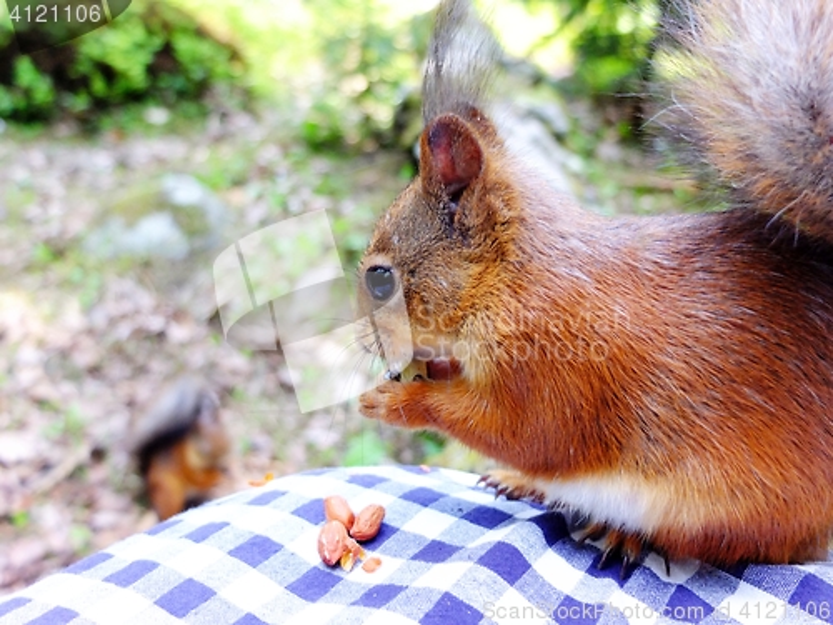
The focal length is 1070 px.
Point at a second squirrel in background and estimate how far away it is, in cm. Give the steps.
Position in the image: (180, 447)
Edge pixels: (170, 515), (192, 380)
Apparent size = sqrt((192 - 170)**2 + (515 - 380)**2) = 137 px
True size ~ 15.0 cm
Depth = focal length * true size / apparent size = 1070 * 15.0 / 137 = 117.2 cm
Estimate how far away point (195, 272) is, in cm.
153.8
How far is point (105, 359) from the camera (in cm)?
135.4
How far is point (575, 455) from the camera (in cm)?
67.4
